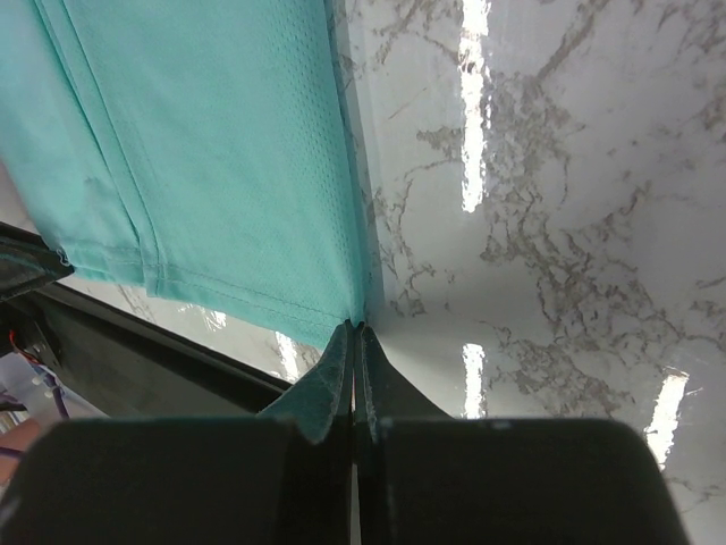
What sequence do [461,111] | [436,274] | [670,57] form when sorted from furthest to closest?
[436,274], [461,111], [670,57]

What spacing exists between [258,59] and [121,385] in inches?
12.04

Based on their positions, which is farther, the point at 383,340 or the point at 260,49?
the point at 383,340

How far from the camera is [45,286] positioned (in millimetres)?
348

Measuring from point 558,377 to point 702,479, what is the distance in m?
0.041

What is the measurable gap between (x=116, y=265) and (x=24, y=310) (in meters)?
0.232

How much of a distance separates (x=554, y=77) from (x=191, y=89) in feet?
0.367

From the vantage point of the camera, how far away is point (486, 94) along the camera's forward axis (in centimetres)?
9.6

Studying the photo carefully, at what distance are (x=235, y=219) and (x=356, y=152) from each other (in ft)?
0.200

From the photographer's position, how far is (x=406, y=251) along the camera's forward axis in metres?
0.129

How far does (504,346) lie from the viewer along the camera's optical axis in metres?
0.125

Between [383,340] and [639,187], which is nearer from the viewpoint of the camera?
[639,187]

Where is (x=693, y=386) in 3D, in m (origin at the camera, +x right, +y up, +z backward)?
(0.076, -0.026, -0.100)

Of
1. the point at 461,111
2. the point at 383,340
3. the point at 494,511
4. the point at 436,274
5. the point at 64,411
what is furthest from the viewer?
the point at 64,411

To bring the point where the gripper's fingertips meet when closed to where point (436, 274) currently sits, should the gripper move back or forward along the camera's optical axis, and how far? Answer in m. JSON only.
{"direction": "back", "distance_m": 0.022}

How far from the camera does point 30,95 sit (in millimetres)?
207

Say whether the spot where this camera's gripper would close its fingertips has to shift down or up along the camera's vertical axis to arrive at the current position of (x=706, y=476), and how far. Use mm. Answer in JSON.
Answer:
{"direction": "down", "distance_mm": 30}

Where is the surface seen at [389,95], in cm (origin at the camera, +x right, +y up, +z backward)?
(0.7, 4.4, -10.9)

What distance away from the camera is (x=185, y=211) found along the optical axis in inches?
6.94

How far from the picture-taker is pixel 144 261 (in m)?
0.209

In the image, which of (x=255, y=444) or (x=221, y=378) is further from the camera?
(x=221, y=378)

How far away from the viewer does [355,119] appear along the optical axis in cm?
11.8

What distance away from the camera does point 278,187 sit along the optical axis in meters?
0.141

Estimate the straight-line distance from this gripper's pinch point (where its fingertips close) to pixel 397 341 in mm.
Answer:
14

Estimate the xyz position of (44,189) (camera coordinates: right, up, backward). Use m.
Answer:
(-0.174, 0.047, -0.242)

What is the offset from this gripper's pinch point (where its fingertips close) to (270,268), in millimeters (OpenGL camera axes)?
(-31, 23, -14)
